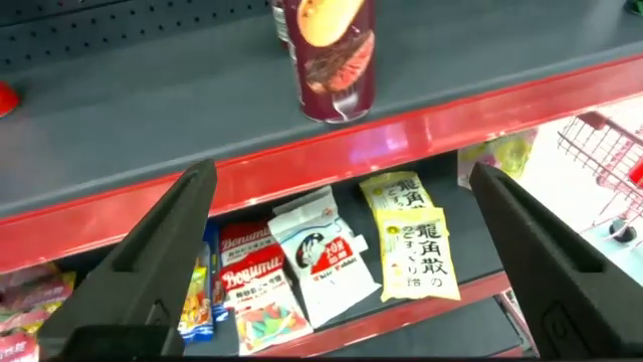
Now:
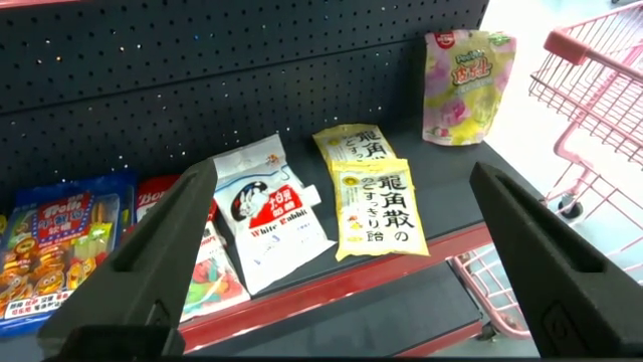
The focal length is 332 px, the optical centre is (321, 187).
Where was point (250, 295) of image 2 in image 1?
[313, 328]
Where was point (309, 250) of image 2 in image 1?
[359, 293]
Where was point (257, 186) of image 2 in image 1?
[315, 237]
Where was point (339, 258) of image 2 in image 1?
[383, 300]
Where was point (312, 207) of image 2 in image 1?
[361, 254]
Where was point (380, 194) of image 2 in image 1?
[418, 242]
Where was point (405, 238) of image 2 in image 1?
[439, 284]
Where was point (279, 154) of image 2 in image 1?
[332, 207]
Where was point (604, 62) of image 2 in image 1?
[621, 132]
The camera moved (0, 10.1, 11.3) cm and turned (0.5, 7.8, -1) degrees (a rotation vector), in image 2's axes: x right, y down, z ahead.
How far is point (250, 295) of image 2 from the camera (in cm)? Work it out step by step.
Match in image 1: (313, 328)
Lens distortion: small
With the camera's turn undone = (313, 328) rotated by (-0.5, -7.8, 1) degrees = (265, 333)
Disparity in y = 333 − 295 = 38 px
Pixels from centre = 333 − 187 = 146 px
Depth = (focal length × move down − pixels from centre × move ahead) ÷ disparity = (332 × 10.1 − 146 × 11.3) ÷ 38 = (3353.2 − 1649.8) ÷ 38 = 1703.4 ÷ 38 = 44.8 cm
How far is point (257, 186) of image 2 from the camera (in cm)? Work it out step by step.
Match in image 1: (315, 237)
Lens distortion: small
With the camera's turn undone = (315, 237) rotated by (-0.5, -7.8, 1) degrees = (268, 240)
Disparity in y = 240 − 186 = 54 px
Pixels from centre = 240 − 187 = 53 px
Depth = (focal length × move down − pixels from centre × move ahead) ÷ disparity = (332 × 10.1 − 53 × 11.3) ÷ 54 = (3353.2 − 598.9) ÷ 54 = 2754.3 ÷ 54 = 51.0 cm
